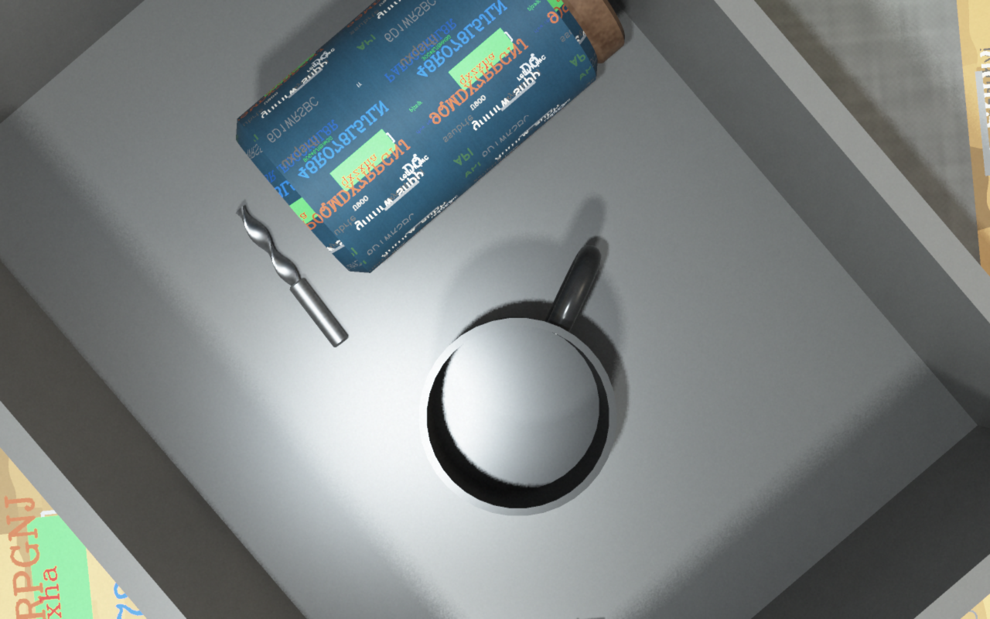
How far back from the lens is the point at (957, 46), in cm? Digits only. 80.5
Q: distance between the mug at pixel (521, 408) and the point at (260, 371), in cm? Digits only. 11.6
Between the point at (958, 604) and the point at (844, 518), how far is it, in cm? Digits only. 16.8
